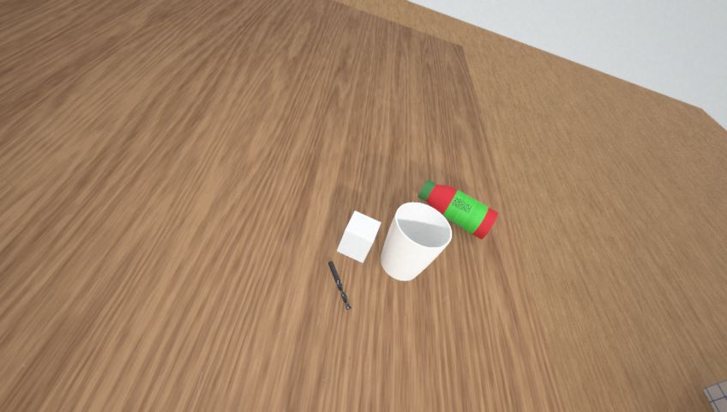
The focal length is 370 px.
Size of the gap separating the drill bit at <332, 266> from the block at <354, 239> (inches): 0.8
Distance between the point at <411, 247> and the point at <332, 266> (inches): 3.7
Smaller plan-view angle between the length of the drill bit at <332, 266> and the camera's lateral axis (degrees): 67
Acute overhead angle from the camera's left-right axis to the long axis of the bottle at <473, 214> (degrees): 27
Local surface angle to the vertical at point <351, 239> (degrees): 0
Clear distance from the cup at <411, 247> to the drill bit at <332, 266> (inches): 2.3
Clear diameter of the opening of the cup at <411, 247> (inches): 2.5
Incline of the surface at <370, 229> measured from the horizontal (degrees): 0
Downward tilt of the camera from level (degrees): 43
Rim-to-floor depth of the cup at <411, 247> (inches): 2.7
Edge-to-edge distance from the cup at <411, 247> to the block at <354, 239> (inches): 0.5
